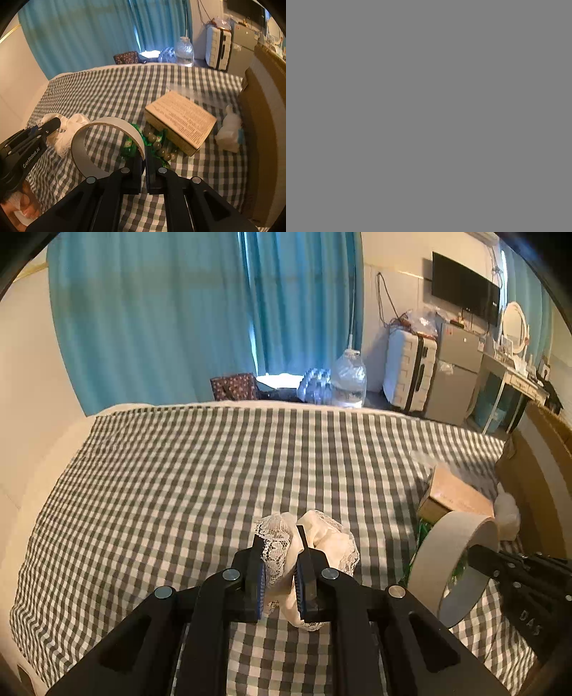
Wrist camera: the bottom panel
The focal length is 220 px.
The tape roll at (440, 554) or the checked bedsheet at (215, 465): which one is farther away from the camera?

Looks like the checked bedsheet.

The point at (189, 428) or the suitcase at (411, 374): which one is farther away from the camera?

Looks like the suitcase at (411, 374).

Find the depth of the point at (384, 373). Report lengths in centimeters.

Depth: 154.1 centimeters.

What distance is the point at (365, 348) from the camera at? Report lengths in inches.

It's about 57.9 inches away.

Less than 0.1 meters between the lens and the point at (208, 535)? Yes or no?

No.

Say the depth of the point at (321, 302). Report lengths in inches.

Roughly 52.2 inches.

